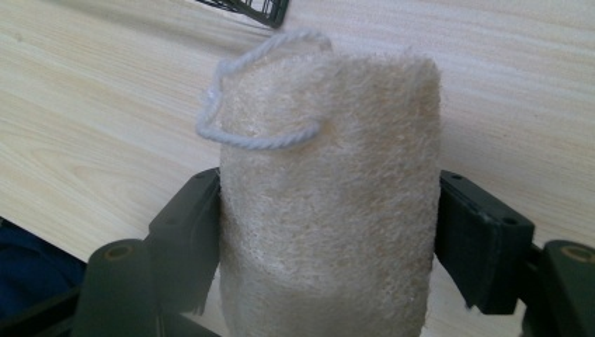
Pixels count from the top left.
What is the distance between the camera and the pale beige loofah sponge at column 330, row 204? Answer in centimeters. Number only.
6.8
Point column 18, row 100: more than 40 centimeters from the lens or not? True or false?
False
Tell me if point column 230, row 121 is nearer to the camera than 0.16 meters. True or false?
True
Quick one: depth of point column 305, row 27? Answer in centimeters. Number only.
15.4
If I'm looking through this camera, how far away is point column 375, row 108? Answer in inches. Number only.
2.5
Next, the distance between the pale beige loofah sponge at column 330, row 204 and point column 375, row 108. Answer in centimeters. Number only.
2.3
